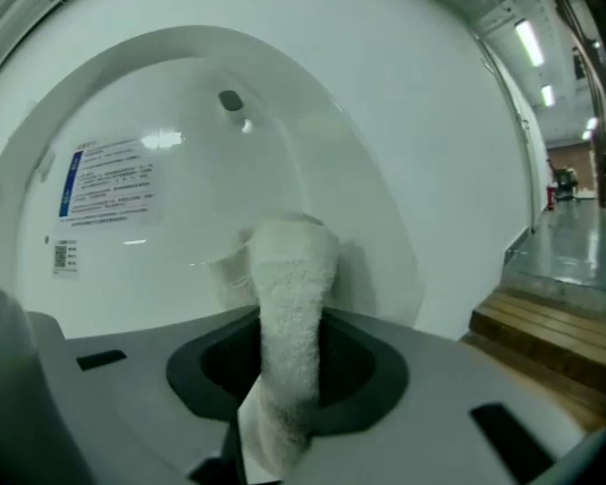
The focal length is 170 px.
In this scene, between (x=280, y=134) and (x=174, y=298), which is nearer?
(x=174, y=298)

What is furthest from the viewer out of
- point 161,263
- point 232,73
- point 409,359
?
point 232,73

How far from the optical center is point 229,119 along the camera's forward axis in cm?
13.0

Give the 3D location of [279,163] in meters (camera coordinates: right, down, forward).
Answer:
(-0.020, -0.068, 0.138)

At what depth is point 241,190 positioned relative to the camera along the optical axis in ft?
0.420

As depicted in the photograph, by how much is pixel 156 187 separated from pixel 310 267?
14.0cm

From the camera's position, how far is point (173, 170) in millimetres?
114

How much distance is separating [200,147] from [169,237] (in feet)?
0.269

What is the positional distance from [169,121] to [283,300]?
191 mm

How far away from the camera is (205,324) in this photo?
71mm

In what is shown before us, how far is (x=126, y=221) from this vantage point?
10.0cm

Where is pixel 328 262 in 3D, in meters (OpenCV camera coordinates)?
(0.014, 0.011, 0.098)

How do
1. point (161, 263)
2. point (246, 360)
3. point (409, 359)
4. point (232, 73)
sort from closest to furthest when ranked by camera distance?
1. point (409, 359)
2. point (246, 360)
3. point (161, 263)
4. point (232, 73)

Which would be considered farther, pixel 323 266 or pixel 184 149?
pixel 184 149

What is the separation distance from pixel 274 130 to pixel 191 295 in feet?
0.522

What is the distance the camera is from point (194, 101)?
123 millimetres

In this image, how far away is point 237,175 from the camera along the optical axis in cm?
12.8

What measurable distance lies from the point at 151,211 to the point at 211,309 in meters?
0.093

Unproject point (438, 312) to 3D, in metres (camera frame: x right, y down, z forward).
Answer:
(0.217, 0.115, 0.234)

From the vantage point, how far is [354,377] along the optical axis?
0.065 m

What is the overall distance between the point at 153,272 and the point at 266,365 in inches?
4.16

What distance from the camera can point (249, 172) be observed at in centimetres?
13.1

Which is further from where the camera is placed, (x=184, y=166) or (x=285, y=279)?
(x=184, y=166)
